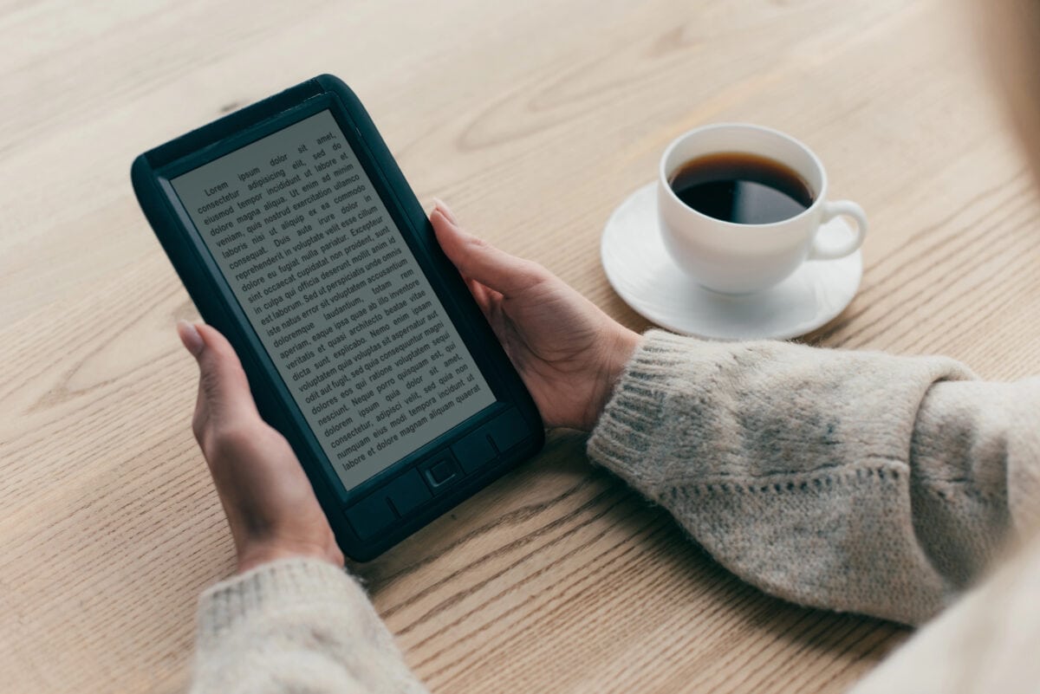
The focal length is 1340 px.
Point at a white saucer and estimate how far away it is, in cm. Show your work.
Position in the image: (708, 307)
Edges: (602, 259), (848, 304)
Span in the image = √((848 - 602)² + (304 - 259)²) = 250 px
Physical span ≈ 13.2 cm
Depth = focal length · physical span / span in the image = 1340 · 13.2 / 250 = 70.8 cm
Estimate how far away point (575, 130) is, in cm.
79.8
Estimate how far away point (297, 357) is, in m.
0.60
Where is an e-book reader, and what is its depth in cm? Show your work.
Position in the image: (339, 308)
Edges: (223, 120), (456, 502)
Span in the image = √((456 - 223)² + (502 - 120)²) = 447 px
Physical span ≈ 20.5 cm
Depth = focal length · physical span / span in the image = 1340 · 20.5 / 447 = 61.5 cm
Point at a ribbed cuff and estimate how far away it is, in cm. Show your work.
Position in the image: (275, 593)
Edges: (199, 611), (352, 578)
Span in the image = √((352 - 199)² + (611 - 578)²) = 157 px
Physical span ≈ 6.4 cm
Depth = focal length · physical span / span in the image = 1340 · 6.4 / 157 = 54.6 cm
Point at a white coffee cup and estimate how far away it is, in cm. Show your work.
Position in the image: (740, 241)
Edges: (657, 196), (861, 239)
Span in the image = √((861 - 657)² + (239 - 196)²) = 208 px
Physical span ≈ 10.6 cm
Depth = focal length · physical span / span in the image = 1340 · 10.6 / 208 = 68.3 cm
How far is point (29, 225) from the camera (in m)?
0.74
